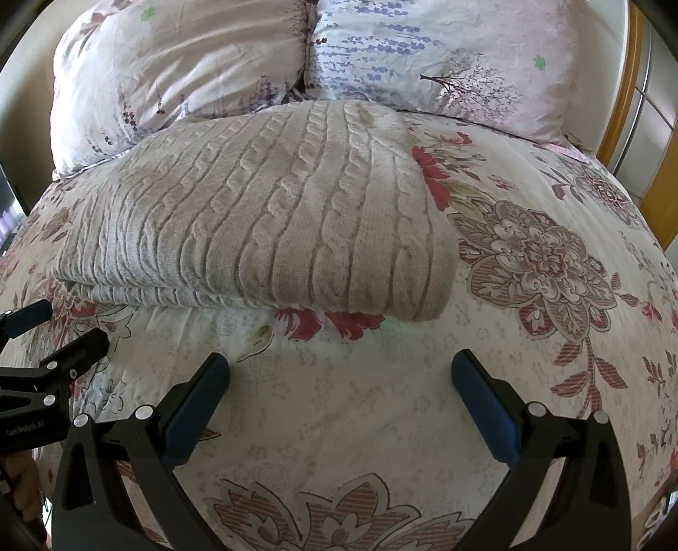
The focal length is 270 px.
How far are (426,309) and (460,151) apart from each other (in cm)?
22.7

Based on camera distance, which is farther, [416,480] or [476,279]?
[476,279]

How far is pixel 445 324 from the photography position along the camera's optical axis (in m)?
0.118

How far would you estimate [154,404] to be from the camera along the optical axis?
0.298 feet

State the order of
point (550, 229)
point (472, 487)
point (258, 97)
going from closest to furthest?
point (472, 487), point (550, 229), point (258, 97)

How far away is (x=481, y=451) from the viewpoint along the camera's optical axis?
80 millimetres

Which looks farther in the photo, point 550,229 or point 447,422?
point 550,229

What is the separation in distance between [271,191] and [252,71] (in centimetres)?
25.4

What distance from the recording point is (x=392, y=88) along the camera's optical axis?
263 mm

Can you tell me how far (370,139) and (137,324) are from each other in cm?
17.5

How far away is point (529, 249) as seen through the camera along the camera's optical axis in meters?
0.150

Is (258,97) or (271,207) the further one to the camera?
(258,97)

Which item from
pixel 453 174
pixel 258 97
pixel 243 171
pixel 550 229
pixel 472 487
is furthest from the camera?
pixel 258 97

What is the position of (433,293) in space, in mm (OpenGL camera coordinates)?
(30, -6, -81)

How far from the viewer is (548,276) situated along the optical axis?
0.136 meters

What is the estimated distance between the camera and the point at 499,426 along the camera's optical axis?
2.42 inches

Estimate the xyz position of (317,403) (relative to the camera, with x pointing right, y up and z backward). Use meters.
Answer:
(-0.009, -0.051, -0.097)

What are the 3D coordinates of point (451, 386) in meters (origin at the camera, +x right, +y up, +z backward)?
(0.048, -0.047, -0.099)

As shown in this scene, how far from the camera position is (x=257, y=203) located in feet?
0.335

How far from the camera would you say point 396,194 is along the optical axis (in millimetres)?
106

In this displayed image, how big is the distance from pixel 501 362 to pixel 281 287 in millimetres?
104

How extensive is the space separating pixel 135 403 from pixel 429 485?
5.35 inches

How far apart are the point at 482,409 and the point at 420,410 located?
0.088 feet
